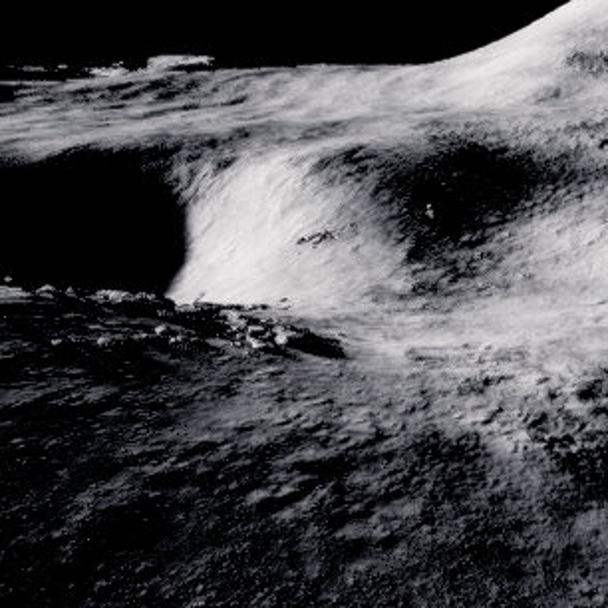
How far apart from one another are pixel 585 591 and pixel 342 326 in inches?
859

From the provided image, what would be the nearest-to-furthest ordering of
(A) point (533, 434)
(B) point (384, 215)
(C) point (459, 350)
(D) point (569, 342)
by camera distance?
(A) point (533, 434) → (C) point (459, 350) → (D) point (569, 342) → (B) point (384, 215)

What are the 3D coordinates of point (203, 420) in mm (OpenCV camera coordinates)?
(-2502, 2840, 15585)

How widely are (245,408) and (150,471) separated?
165 inches

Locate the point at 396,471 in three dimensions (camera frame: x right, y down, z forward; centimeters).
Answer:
(206, 382, 1481)

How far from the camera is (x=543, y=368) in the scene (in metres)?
24.9

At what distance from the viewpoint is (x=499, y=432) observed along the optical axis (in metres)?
17.9

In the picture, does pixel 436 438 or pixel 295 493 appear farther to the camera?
pixel 436 438

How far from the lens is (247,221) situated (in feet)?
258

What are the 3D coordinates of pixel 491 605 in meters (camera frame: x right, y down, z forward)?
(3.14, 5.09, 11.19)

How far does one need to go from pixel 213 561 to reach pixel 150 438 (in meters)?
4.09

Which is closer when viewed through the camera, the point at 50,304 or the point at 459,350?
the point at 50,304

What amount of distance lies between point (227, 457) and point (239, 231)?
65472mm

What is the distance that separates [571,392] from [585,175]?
61.9 m

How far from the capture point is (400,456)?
15.6 m

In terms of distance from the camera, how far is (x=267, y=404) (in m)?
17.4

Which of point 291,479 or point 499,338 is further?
point 499,338

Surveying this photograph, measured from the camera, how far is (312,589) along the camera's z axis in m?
10.7

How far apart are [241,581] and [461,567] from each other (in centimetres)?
413

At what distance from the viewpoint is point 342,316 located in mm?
38535

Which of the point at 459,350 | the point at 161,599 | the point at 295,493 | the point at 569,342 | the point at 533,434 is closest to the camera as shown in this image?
the point at 161,599

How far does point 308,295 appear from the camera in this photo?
50.7m

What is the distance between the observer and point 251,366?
20.2 meters
